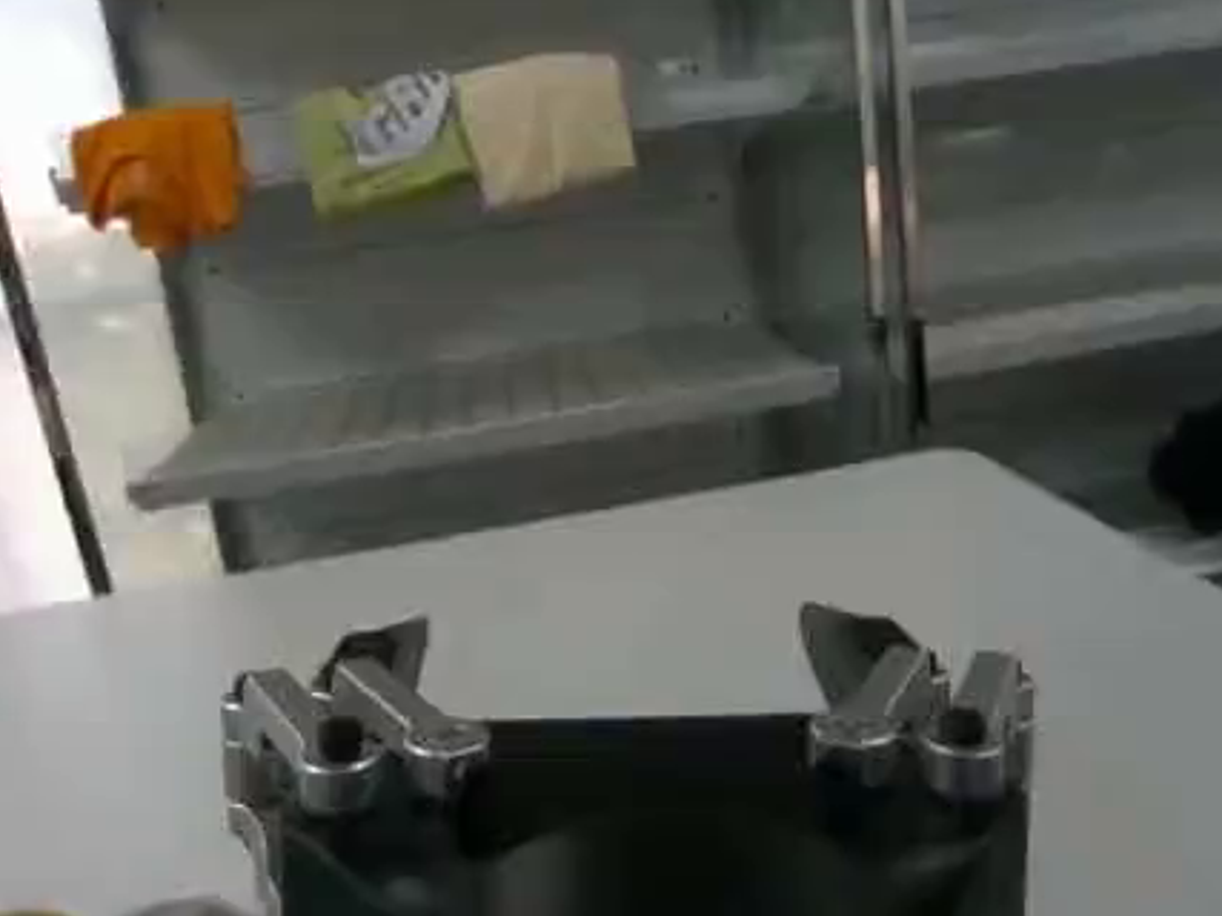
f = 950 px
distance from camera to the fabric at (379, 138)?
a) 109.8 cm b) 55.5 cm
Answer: a
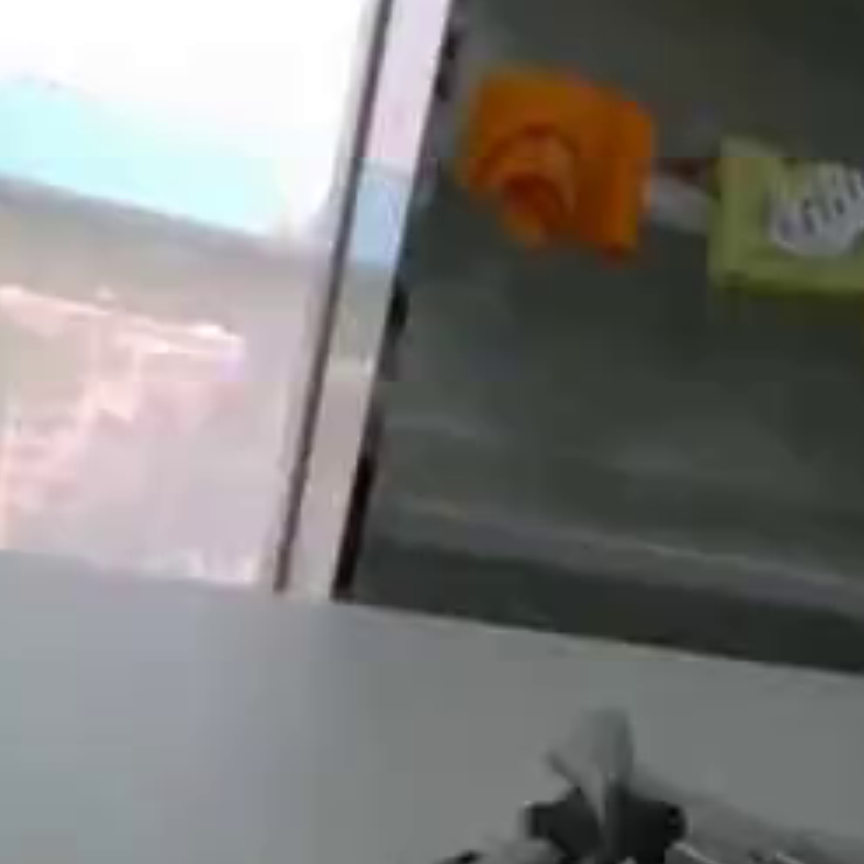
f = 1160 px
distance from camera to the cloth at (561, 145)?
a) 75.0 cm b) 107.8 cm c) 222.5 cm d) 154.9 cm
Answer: b
